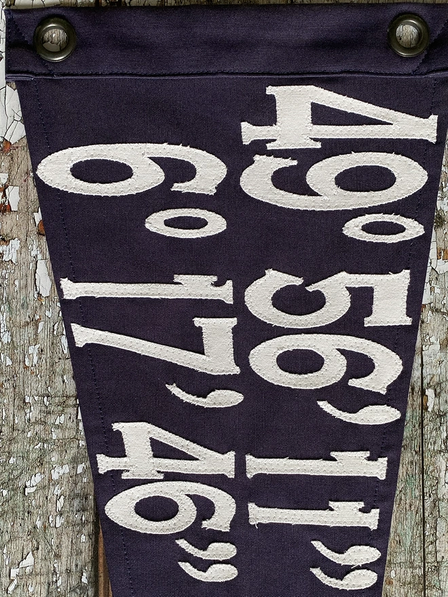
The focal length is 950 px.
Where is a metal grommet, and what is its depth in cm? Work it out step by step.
Position in the image: (58, 32)
Edges: (54, 16), (54, 62)
Span in the image = 62 - 16 = 46 px
Actual span ≈ 2.2 cm
Distance from the camera = focal length × actual span / span in the image = 950 × 2.2 / 46 = 45.4 cm
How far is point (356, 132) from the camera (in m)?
0.459
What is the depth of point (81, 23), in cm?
45.8
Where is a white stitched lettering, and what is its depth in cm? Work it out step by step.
Position in the image: (307, 129)
Edges: (242, 123), (436, 124)
Span in the image = √((436 - 242)² + (124 - 123)²) = 194 px
Actual span ≈ 9.4 cm
Distance from the camera = focal length × actual span / span in the image = 950 × 9.4 / 194 = 46.0 cm
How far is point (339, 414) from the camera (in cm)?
48.0
